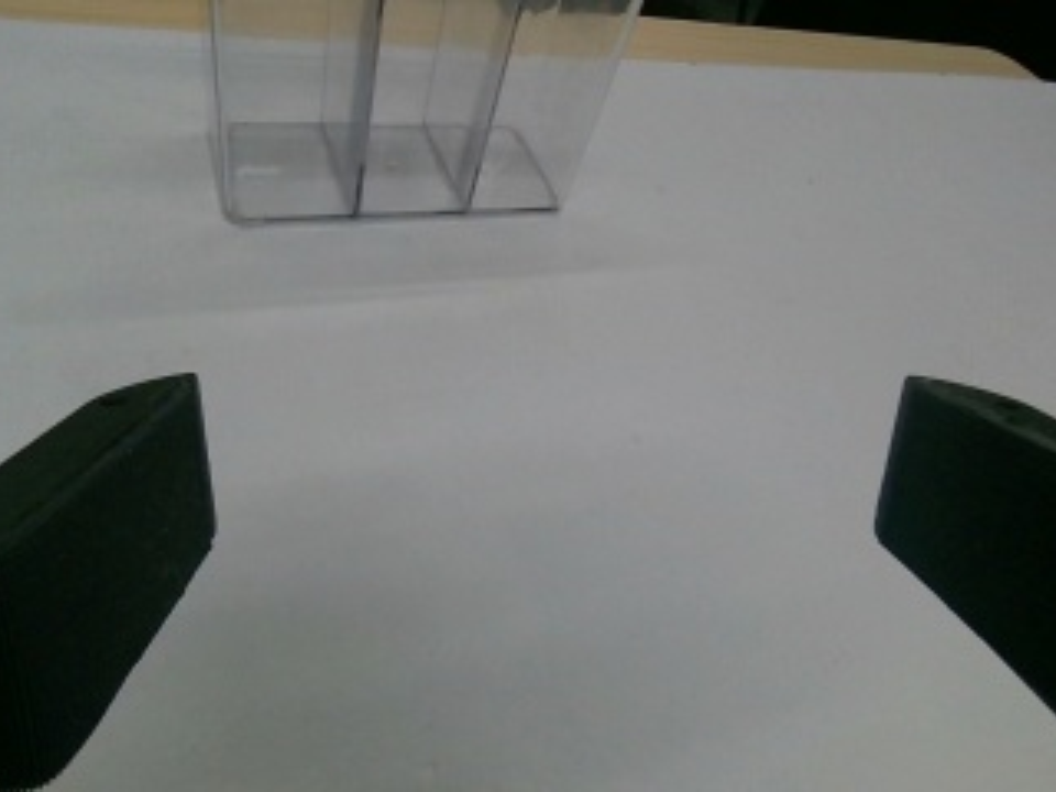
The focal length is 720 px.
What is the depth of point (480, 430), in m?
0.206
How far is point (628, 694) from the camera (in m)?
0.169
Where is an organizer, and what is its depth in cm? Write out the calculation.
Position in the image: (407, 107)
Opposite edges: (216, 112), (598, 112)
Apparent size = 598 - 216 = 382 px
Actual size: about 12.3 cm
Depth = focal length * actual size / apparent size = 720 * 12.3 / 382 = 23.2 cm
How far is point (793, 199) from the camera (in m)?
0.330
